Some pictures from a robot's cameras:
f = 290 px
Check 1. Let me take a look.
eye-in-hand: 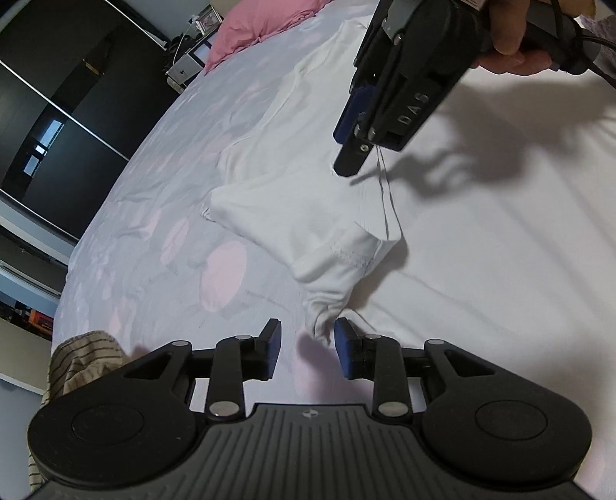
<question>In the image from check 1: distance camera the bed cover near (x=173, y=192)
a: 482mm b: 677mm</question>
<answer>a</answer>
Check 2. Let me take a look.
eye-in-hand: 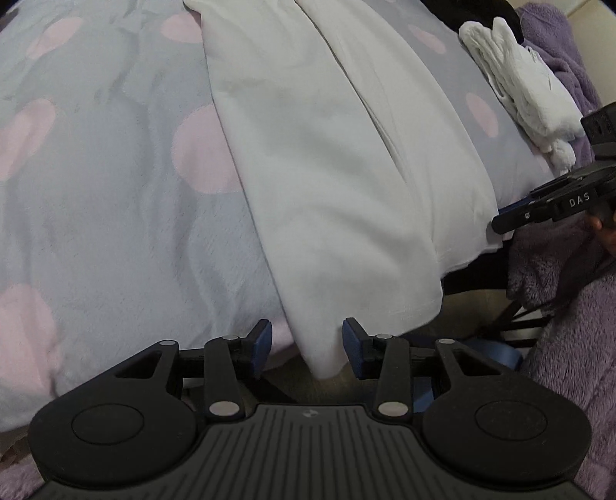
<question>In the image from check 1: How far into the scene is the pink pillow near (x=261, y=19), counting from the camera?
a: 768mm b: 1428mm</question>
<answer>a</answer>
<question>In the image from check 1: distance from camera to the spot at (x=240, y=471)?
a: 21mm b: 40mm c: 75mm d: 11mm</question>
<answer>b</answer>
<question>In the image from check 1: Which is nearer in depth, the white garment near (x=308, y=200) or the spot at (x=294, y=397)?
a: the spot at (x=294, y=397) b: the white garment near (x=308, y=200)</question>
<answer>a</answer>
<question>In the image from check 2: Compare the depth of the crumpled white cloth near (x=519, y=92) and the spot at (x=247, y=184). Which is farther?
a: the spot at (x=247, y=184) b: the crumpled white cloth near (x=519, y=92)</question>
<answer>b</answer>
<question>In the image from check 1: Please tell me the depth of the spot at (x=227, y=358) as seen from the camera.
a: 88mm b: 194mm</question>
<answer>a</answer>
